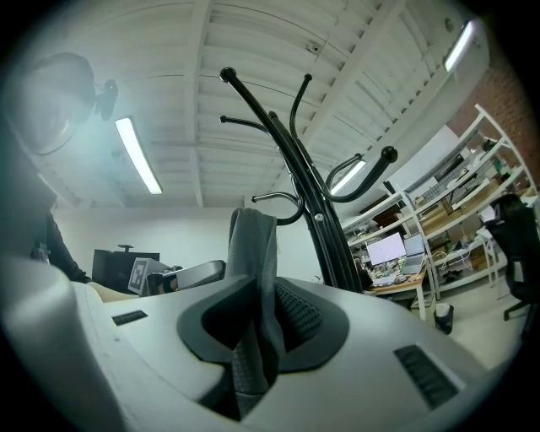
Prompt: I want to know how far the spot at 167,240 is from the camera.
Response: 186 centimetres

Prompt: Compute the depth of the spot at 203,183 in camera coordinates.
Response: 206 centimetres

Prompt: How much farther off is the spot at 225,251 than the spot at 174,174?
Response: 44 centimetres

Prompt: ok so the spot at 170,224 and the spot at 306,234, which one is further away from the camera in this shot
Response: the spot at 306,234

